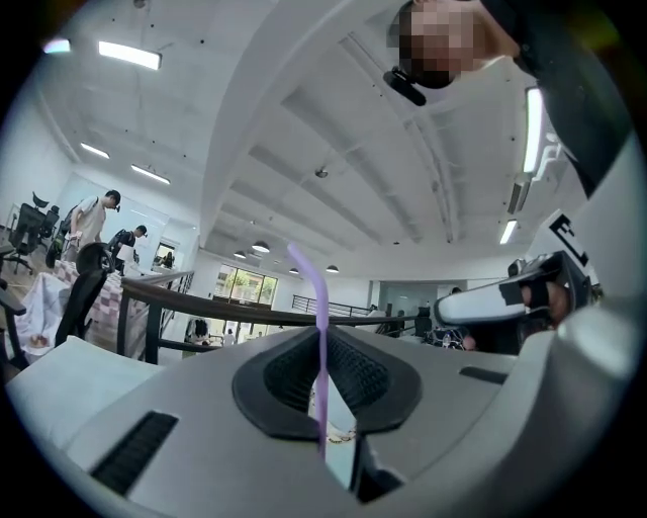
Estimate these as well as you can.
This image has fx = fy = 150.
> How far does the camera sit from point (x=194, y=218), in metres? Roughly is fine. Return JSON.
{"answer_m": 3.91}
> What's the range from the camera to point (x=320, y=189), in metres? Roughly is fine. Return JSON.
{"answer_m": 3.77}
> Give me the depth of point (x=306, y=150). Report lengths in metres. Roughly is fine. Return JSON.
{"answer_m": 2.62}
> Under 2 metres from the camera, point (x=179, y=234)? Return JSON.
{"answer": false}
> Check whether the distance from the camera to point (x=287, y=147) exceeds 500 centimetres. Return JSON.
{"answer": false}
